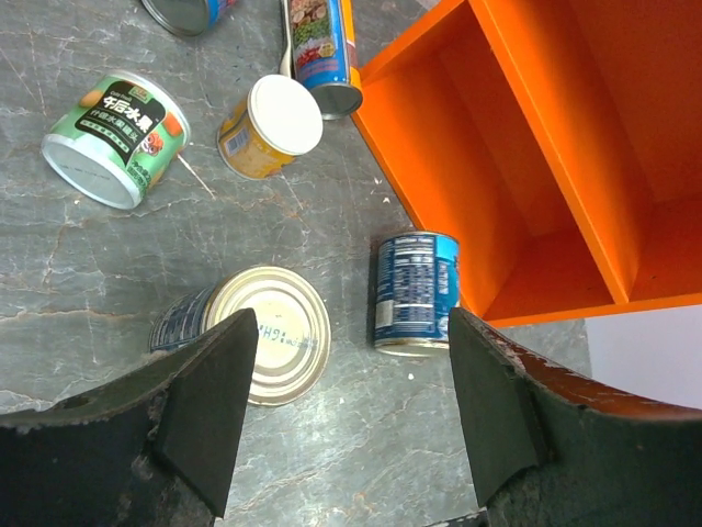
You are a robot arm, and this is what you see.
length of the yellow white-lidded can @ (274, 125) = 93mm
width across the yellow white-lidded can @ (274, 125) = 62mm
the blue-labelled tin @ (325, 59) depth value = 409mm
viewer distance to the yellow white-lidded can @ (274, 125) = 335mm
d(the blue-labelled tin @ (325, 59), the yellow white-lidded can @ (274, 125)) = 119mm
